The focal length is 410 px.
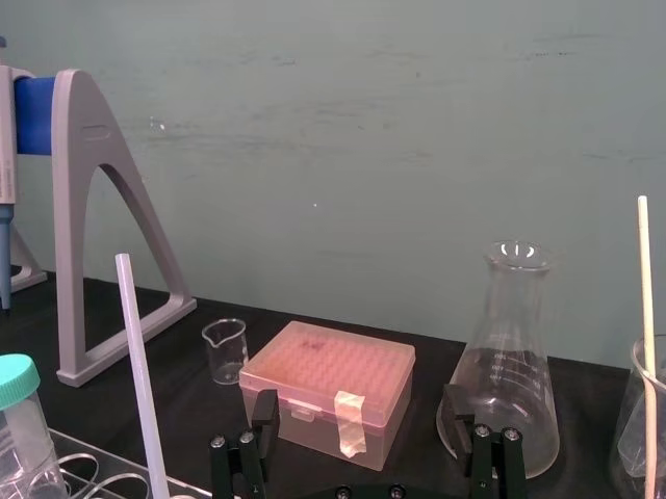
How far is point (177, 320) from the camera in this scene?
0.490 meters

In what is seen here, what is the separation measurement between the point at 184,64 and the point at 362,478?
0.729 meters

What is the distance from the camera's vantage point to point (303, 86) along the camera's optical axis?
2.163ft

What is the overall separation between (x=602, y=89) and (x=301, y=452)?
546mm

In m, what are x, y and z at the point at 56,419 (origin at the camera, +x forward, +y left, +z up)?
(0.344, 0.238, -0.139)

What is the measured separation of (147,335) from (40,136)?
0.720ft

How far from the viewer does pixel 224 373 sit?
1.238 feet

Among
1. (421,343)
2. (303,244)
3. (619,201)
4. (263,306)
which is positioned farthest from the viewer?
(263,306)

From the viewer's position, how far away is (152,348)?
0.439 m

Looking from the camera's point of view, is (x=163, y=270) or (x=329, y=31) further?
(x=329, y=31)

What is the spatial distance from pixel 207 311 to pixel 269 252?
1.016 ft

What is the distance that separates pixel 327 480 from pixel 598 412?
22.5 centimetres

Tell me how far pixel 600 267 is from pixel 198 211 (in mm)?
720

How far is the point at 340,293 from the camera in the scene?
77.8 cm

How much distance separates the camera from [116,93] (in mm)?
812

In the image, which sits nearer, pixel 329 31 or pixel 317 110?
pixel 329 31

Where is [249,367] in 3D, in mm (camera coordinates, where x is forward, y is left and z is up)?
(312, 67, -85)

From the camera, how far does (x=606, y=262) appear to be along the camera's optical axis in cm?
57.7

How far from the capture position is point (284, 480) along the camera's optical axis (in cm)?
28.4

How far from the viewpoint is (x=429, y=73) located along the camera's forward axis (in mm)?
581

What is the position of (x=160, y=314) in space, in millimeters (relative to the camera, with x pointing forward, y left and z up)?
(476, 205, -68)

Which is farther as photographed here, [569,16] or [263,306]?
[263,306]

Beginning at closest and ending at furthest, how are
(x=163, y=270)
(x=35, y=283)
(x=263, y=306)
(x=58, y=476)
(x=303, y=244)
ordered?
(x=58, y=476) → (x=163, y=270) → (x=35, y=283) → (x=303, y=244) → (x=263, y=306)
